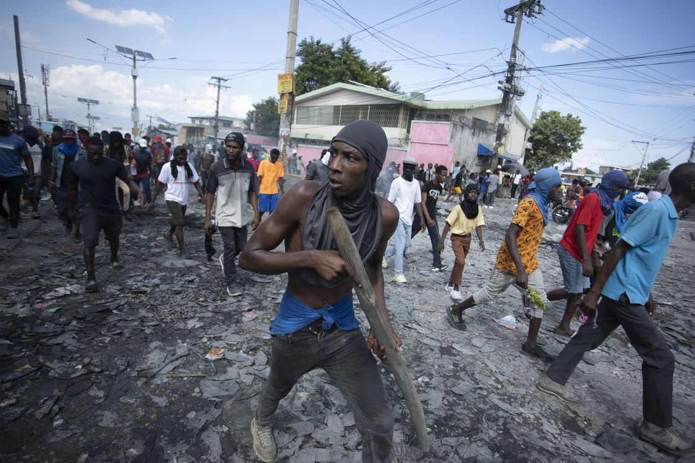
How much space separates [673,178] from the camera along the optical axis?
2.59 meters

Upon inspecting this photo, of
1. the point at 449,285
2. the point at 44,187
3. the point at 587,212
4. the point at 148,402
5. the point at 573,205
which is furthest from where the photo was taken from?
the point at 573,205

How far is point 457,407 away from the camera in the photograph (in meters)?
2.87

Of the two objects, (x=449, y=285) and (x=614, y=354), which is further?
(x=449, y=285)

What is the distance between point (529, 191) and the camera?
380 centimetres

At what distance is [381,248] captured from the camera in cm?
189

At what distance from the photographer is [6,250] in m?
5.61

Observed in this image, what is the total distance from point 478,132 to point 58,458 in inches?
976

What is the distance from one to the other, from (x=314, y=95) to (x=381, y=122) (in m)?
7.61

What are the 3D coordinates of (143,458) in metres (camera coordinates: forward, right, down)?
(2.18, -1.27, 1.43)

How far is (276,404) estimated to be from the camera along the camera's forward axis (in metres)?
2.08

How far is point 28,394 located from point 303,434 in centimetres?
210

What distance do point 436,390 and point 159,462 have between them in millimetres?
2163

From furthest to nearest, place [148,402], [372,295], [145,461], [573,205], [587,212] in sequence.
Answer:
[573,205], [587,212], [148,402], [145,461], [372,295]

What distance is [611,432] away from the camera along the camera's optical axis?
275 cm

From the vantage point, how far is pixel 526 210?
3511 mm

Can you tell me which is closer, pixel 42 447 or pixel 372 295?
pixel 372 295

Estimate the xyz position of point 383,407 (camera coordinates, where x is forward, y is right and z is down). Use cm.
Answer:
(168, 18, 87)

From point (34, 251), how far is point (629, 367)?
28.1ft

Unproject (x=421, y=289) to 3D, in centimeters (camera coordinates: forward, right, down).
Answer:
(556, 121, 93)

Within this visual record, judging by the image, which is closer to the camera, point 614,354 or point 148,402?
point 148,402

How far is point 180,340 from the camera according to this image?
11.7 ft

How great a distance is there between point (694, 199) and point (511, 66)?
19.7 m
